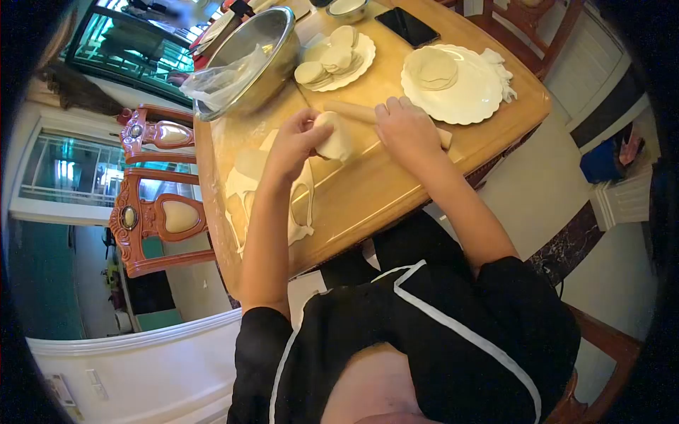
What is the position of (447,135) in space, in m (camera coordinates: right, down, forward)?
(0.167, -0.115, 0.279)

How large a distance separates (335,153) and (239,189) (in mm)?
312

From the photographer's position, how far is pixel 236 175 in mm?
511

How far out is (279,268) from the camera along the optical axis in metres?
0.325

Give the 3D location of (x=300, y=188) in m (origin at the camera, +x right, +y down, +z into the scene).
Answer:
(-0.066, -0.047, 0.412)

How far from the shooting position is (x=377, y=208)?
1.132ft

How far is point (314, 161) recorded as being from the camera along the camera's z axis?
40.7 cm

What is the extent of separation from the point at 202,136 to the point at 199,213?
0.373m

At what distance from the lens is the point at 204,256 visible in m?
0.621

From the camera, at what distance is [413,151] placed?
0.281 metres

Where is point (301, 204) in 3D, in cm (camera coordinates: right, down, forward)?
(-6.3, -1.4, 40.6)

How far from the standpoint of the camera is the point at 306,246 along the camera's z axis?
401 millimetres

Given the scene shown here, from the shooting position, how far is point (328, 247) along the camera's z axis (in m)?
0.386

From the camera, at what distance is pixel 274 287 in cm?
31.9
